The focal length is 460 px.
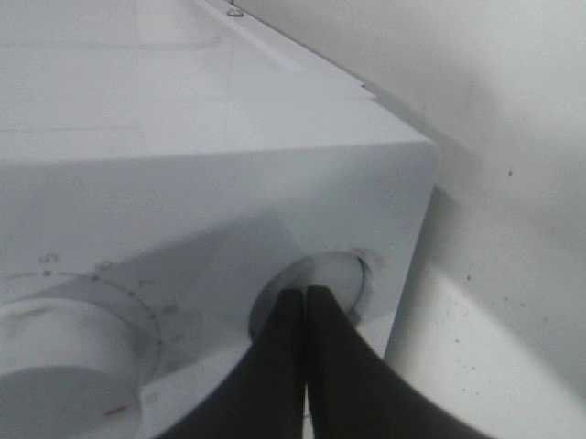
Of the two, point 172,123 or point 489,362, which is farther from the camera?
point 489,362

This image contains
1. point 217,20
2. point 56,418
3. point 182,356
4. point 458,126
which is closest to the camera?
point 56,418

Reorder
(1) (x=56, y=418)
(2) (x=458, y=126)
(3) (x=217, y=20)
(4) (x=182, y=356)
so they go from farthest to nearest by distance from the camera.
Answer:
(3) (x=217, y=20) → (2) (x=458, y=126) → (4) (x=182, y=356) → (1) (x=56, y=418)

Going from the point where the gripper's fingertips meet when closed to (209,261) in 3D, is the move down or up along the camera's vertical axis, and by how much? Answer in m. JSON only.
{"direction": "up", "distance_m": 0.027}

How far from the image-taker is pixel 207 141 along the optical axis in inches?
3.60

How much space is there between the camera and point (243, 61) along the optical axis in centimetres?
14.7

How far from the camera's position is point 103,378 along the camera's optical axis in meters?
0.08

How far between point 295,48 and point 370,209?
9.1 centimetres

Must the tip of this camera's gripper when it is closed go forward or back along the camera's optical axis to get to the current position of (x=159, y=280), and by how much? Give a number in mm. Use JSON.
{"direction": "back", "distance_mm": 21}

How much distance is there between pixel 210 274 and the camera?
100 millimetres

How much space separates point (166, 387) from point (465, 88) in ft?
0.36

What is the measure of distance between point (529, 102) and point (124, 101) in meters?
0.09

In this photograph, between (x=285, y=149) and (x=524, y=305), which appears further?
(x=524, y=305)

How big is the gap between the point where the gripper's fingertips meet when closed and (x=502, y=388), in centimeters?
5.2

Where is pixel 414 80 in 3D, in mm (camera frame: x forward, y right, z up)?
(147, 39, 39)

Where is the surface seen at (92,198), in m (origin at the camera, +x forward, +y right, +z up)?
(0.082, -0.035, 0.001)

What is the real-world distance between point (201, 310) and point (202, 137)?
1.54 inches

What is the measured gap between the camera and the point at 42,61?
116 millimetres

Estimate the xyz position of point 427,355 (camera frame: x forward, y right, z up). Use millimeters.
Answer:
(151, 44, -50)

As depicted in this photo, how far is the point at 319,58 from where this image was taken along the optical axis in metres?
0.17

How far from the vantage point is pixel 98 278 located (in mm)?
89

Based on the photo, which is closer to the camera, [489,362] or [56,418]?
[56,418]

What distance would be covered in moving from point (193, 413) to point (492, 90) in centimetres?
10.3

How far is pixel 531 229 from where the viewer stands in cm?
11.1

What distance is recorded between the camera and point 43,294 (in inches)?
3.38

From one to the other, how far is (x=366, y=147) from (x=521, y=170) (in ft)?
0.13

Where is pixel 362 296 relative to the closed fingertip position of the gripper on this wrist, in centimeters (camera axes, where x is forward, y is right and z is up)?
(0.9, 1.4, 1.4)
